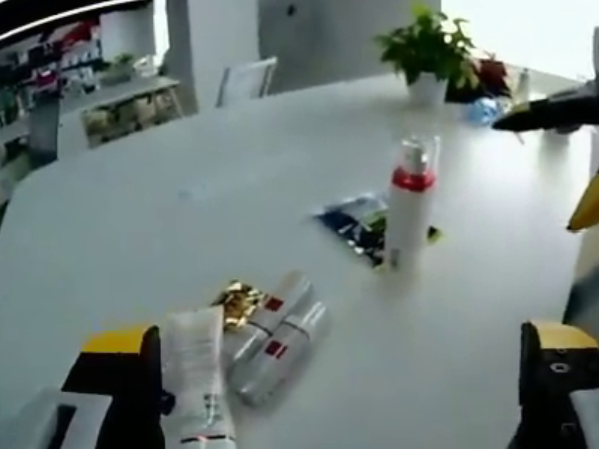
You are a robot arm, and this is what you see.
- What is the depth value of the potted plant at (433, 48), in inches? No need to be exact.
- 37in
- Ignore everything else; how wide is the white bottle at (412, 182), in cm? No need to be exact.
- 4cm
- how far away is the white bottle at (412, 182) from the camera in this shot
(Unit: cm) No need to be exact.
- 30cm
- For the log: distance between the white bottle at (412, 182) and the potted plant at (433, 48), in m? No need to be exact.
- 0.84m
